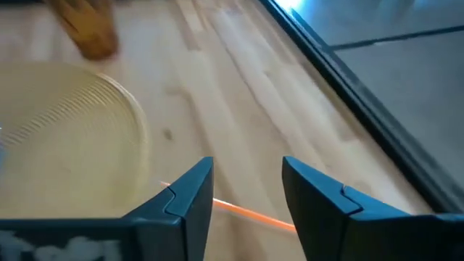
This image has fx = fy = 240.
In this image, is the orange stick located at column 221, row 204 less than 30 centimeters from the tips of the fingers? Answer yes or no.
yes

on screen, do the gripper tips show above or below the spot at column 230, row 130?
below

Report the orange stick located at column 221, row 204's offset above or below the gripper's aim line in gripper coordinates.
11.6 centimeters down

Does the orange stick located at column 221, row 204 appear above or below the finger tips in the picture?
below

